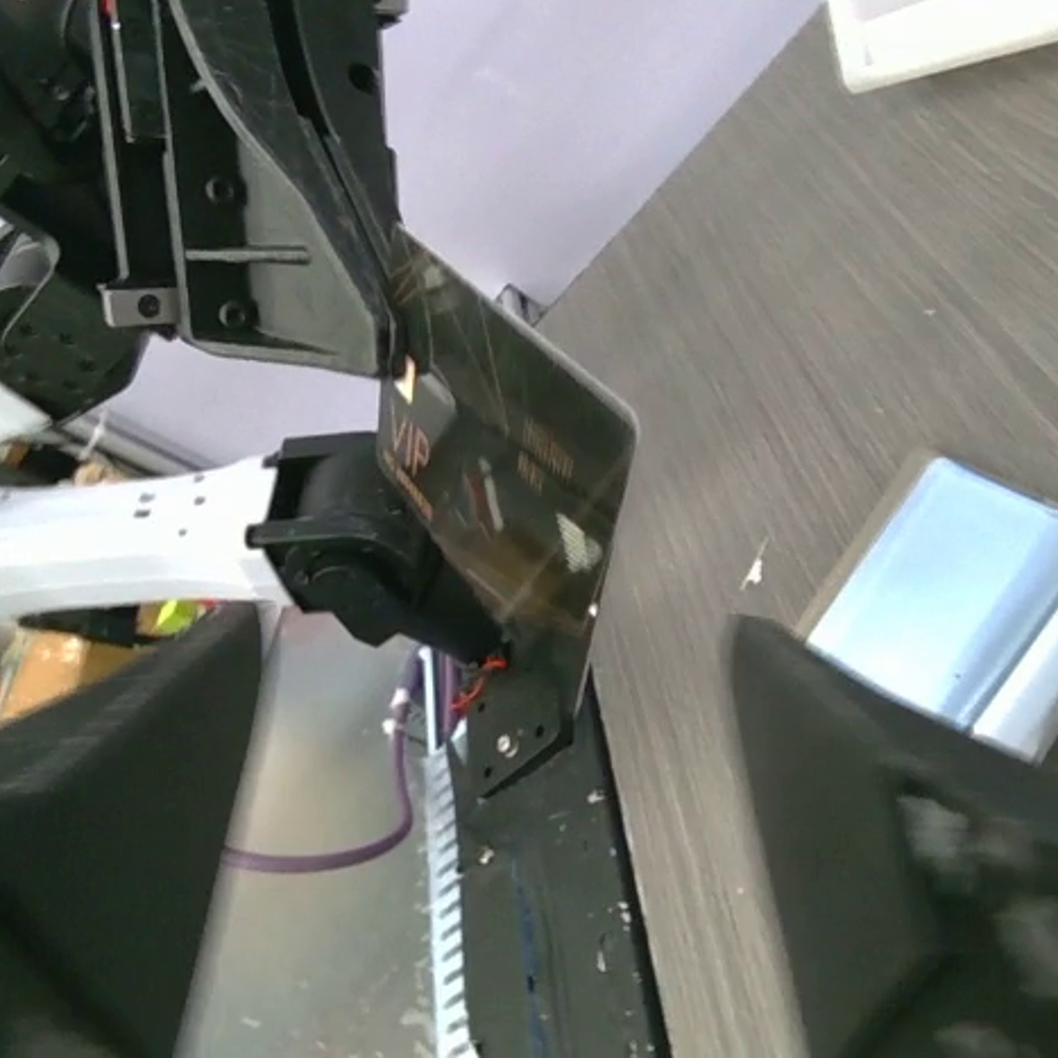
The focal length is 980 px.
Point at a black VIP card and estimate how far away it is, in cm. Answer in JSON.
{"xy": [506, 436], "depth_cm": 19.2}
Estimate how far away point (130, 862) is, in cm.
9.9
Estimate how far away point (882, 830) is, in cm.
8.9
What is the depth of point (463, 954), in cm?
45.7
